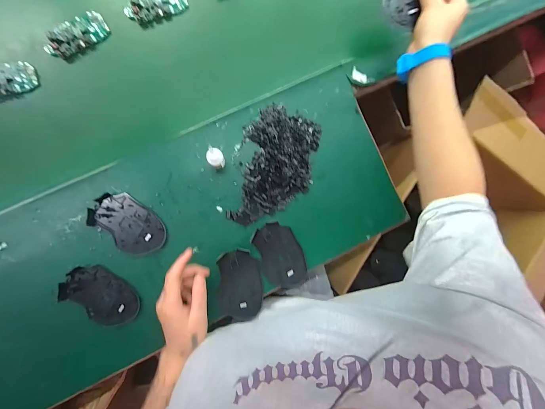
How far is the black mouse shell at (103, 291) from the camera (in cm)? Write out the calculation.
Edges: (65, 275), (138, 314)
Actual size ~ 12.7 cm
Apparent size = sqrt((138 - 65)**2 + (314 - 275)**2) = 83 px
Focal length ~ 250 px
Distance from the camera = focal length * actual size / apparent size = 250 * 12.7 / 83 = 38.3 cm
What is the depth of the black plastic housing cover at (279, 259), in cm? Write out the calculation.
Edges: (268, 223), (293, 288)
Actual size ~ 11.6 cm
Apparent size = sqrt((293 - 268)**2 + (288 - 223)**2) = 70 px
Distance from the camera = focal length * actual size / apparent size = 250 * 11.6 / 70 = 41.4 cm
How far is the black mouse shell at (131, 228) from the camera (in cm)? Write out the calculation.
Edges: (95, 199), (160, 248)
Actual size ~ 13.0 cm
Apparent size = sqrt((160 - 95)**2 + (248 - 199)**2) = 81 px
Distance from the camera = focal length * actual size / apparent size = 250 * 13.0 / 81 = 40.1 cm
